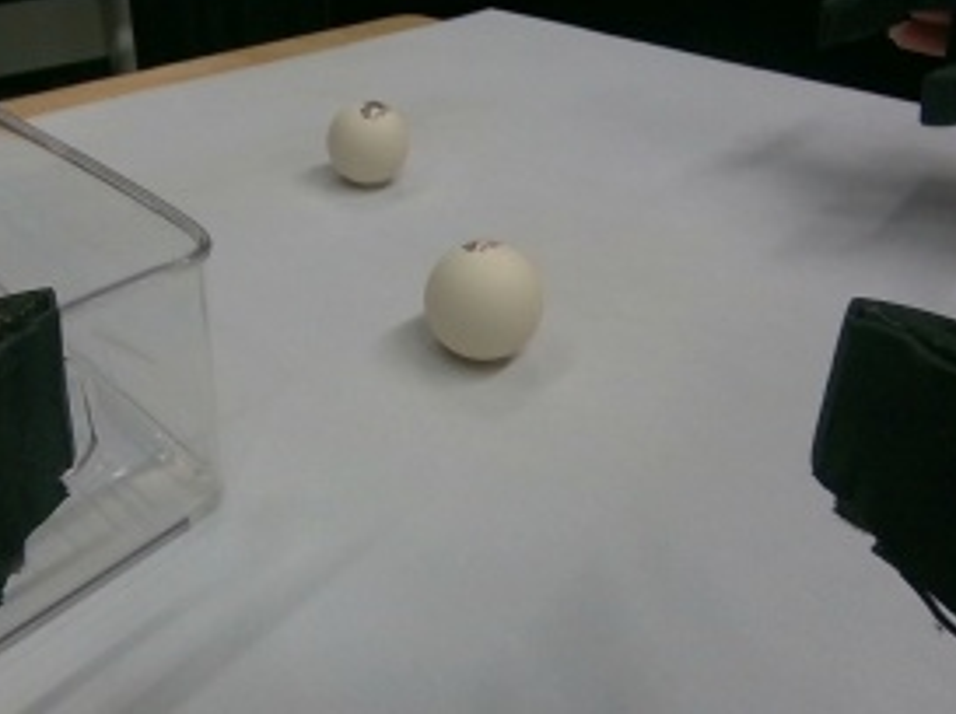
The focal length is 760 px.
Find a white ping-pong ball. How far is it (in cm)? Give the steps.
Position in the image: (481, 292)
Edges: (425, 301), (541, 301)
Apparent size = 541 - 425 = 116 px
Actual size ~ 3.8 cm
Depth = focal length * actual size / apparent size = 760 * 3.8 / 116 = 24.9 cm
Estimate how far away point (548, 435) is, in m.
0.24
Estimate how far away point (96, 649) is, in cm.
17.1
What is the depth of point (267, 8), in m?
2.26
